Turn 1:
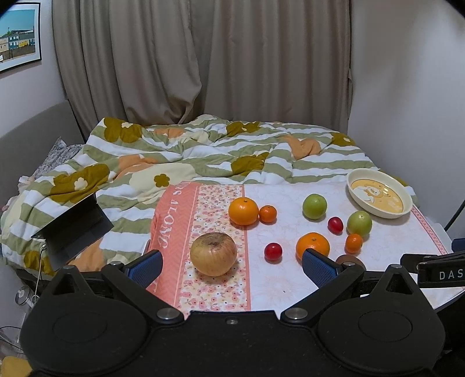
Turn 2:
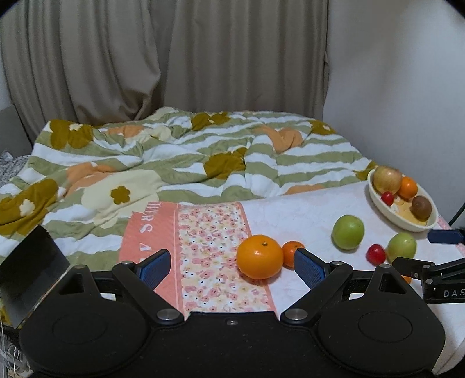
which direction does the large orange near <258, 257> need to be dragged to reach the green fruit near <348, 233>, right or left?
Right.
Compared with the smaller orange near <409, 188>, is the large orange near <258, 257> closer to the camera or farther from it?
Closer.
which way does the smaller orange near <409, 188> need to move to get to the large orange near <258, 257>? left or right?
Left.
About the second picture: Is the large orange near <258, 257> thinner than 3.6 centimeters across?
No.
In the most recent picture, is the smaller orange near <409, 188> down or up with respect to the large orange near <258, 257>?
Up.
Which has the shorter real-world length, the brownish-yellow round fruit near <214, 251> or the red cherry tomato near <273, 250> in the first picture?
The red cherry tomato.
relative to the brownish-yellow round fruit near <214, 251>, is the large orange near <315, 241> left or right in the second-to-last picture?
Right.
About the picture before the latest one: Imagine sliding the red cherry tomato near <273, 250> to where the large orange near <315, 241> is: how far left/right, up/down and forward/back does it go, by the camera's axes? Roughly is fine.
Right by 7 centimeters, up by 2 centimeters, back by 1 centimeter.
